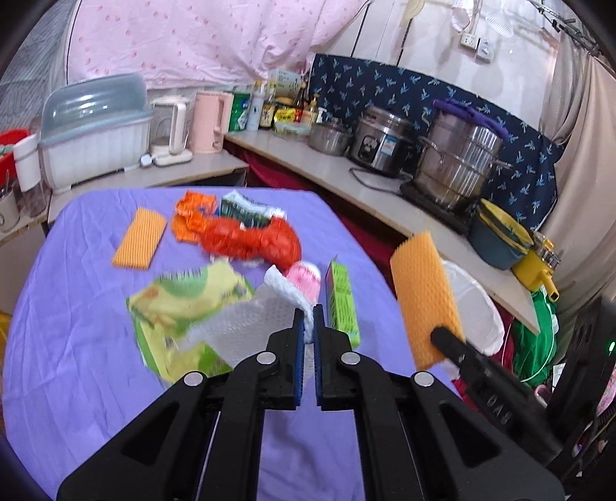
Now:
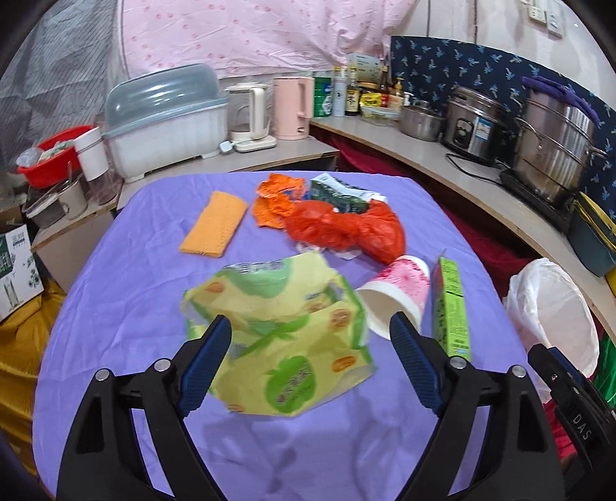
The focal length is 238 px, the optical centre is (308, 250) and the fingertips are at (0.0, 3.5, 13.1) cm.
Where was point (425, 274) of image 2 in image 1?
[316, 276]
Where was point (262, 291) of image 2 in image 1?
[187, 293]
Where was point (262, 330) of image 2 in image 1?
[188, 326]
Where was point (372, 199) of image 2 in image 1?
[272, 215]
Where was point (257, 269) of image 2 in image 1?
[182, 276]
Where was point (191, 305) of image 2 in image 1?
[132, 310]
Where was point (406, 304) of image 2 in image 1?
[300, 301]
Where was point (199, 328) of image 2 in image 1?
[143, 329]
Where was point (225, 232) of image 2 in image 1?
[149, 246]
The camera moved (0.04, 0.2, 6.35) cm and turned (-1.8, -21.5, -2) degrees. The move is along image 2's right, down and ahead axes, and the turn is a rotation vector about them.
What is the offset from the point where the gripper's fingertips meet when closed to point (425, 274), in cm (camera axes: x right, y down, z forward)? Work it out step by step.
Same point in image 1: (316, 276)
Lens distortion: too large to triangulate
Depth ≈ 25.0 cm
Right of the camera ≈ 13.5 cm
Down from the camera ≈ 2.8 cm
Offset = (right, down, depth) − fingertips = (13.5, 2.8, 25.0) − (0.0, 3.5, 13.1) = (13.5, -0.7, 11.9) cm
Between the fingers? no
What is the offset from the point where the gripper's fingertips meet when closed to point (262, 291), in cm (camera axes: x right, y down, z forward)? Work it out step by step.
Same point in image 1: (187, 293)
Lens distortion: too large to triangulate
Depth ≈ 16.7 cm
Right of the camera ≈ -3.4 cm
Down from the camera ≈ 2.9 cm
Offset = (right, down, depth) − fingertips = (-3.4, 2.9, 16.7) − (0.0, 3.5, 13.1) = (-3.4, -0.6, 3.6) cm
Between the fingers? no
